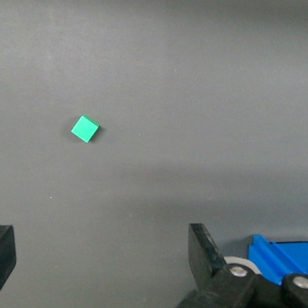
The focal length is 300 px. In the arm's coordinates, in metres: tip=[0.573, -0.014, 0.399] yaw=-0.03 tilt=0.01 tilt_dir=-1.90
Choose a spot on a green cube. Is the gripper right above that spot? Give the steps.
Green cube: pixel (84, 129)
Where the gripper would land: (116, 144)
Error right in the picture ~ -0.058 m
Error up in the picture ~ 0.031 m
Picture right, in the arm's axes = (cos(yaw), sin(yaw)) = (cos(-0.03), sin(-0.03)) = (1.000, -0.030)
Picture up, in the arm's axes = (-sin(yaw), cos(yaw)) = (0.030, 1.000)
Move = error right * picture right + error up * picture up = -0.058 * (1.000, -0.030) + 0.031 * (0.030, 1.000) = (-0.057, 0.033) m
Target = tip + move = (0.573, -0.014) + (-0.057, 0.033) = (0.516, 0.019) m
Length of the move = sqrt((-0.057)**2 + 0.033**2) = 0.066 m
Lined up (within 0.02 m)? 0.066 >= 0.02, so no
